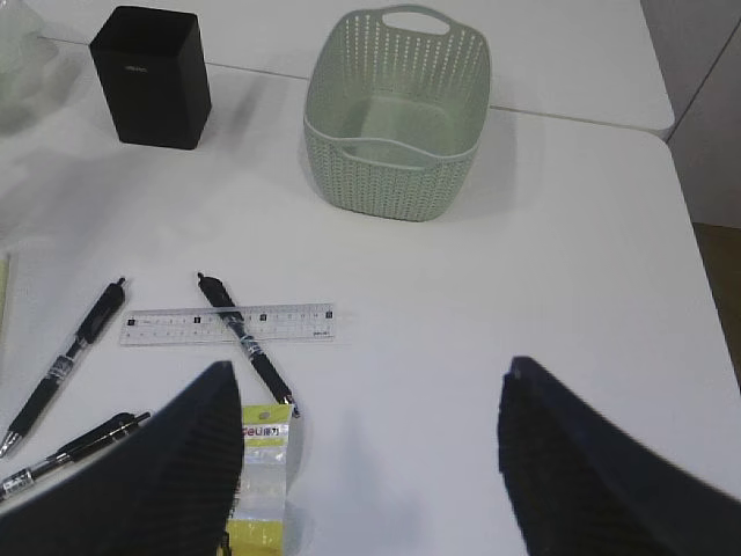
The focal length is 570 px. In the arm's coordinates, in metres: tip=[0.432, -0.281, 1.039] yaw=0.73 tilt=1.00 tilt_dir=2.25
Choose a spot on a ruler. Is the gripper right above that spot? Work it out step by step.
Ruler: at (158, 327)
Where the gripper would land: (331, 539)
Gap right in the image ≈ -0.134 m
Gap up in the image ≈ 0.149 m
Image right, in the arm's axes = (cos(yaw), sin(yaw)) = (cos(0.73), sin(0.73)) = (0.745, 0.667)
Image up, in the arm's axes = (-sin(yaw), cos(yaw)) = (-0.667, 0.745)
Move = gap right · image right + gap up · image up = -0.134 · (0.745, 0.667) + 0.149 · (-0.667, 0.745) = (-0.199, 0.022) m
Target = tip + move = (0.432, -0.281) + (-0.199, 0.022) = (0.233, -0.259) m
Distance to move = √((-0.199)² + 0.022²) = 0.200 m
Lined up (within 0.02 m)? 0.200 ≥ 0.02, so no
